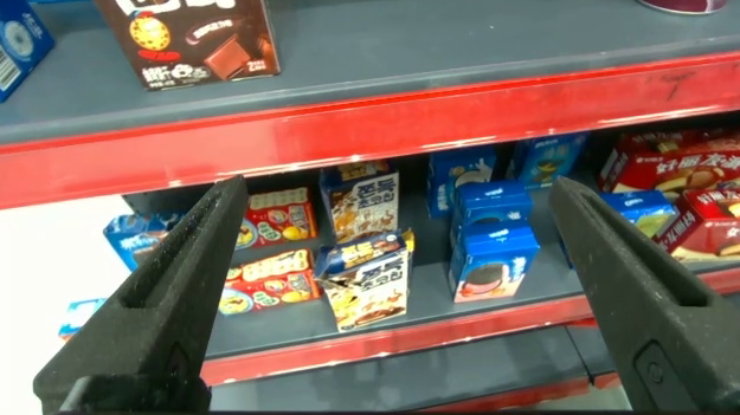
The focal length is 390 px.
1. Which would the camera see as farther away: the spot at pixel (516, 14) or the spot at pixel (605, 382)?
spot at pixel (605, 382)
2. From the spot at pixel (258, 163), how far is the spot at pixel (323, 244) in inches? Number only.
15.3
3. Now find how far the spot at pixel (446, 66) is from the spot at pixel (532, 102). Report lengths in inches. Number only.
2.3
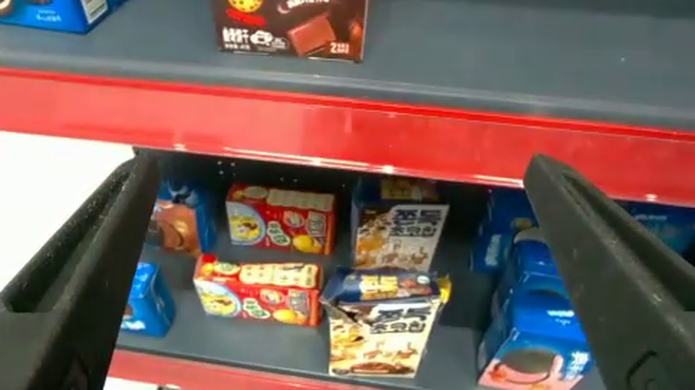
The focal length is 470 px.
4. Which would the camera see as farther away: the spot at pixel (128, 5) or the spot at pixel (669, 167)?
spot at pixel (128, 5)
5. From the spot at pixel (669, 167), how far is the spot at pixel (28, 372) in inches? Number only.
11.5
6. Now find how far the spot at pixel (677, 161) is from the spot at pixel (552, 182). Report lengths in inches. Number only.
7.3
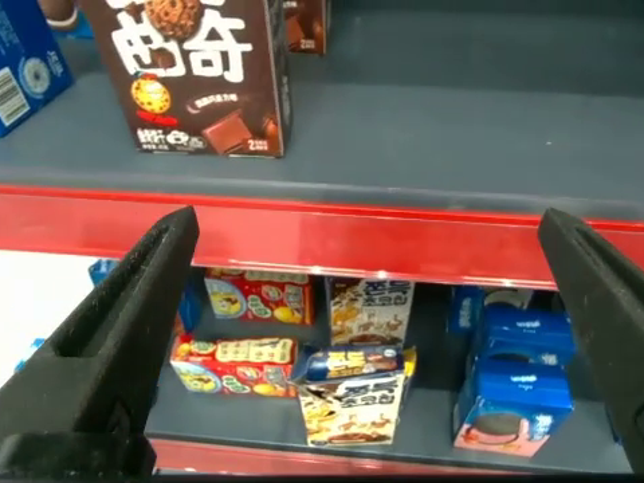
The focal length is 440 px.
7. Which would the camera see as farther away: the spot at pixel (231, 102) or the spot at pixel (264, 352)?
spot at pixel (264, 352)
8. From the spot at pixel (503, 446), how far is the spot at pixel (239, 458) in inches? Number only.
11.9
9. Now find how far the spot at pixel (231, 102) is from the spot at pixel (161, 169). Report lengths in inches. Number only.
2.1
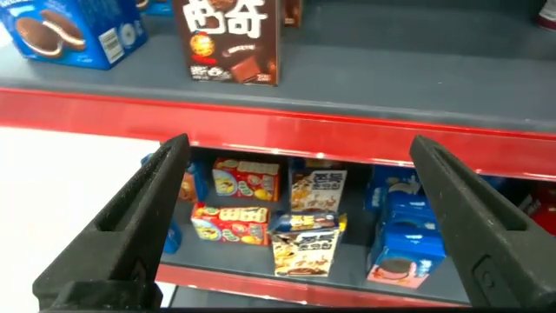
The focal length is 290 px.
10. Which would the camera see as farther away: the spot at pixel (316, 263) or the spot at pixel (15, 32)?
spot at pixel (316, 263)
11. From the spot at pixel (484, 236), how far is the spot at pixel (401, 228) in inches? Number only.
16.3
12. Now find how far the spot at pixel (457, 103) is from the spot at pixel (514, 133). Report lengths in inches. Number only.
1.9
